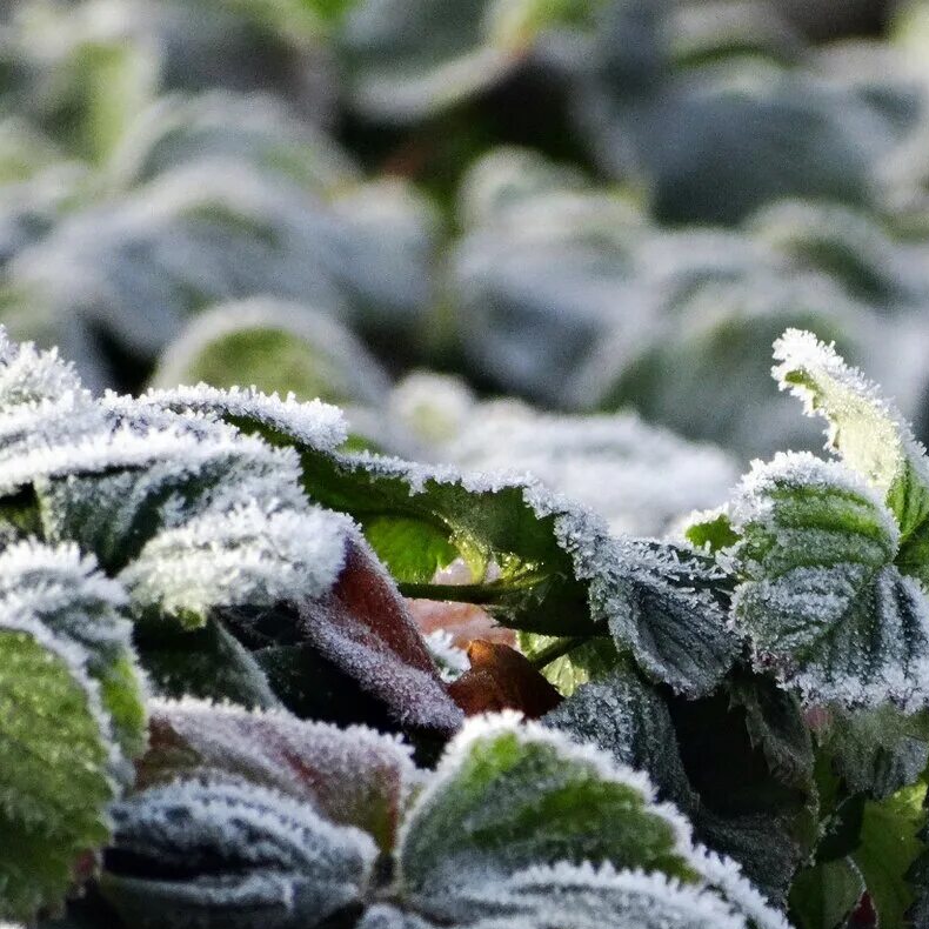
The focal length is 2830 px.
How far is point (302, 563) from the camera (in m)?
0.206
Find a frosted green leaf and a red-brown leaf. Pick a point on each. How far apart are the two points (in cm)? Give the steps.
Frosted green leaf: at (510, 543), depth ≈ 23.4 cm
Red-brown leaf: at (380, 643), depth ≈ 23.0 cm
Gap across the image ≈ 1.3 cm
Depth gap = 23.4 - 23.0 = 0.4 cm
Straight-line distance = √(gap across the image² + depth gap²) = √(1.3² + 0.4²) = 1.4 cm
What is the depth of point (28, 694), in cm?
20.2
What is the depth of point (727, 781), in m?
0.240
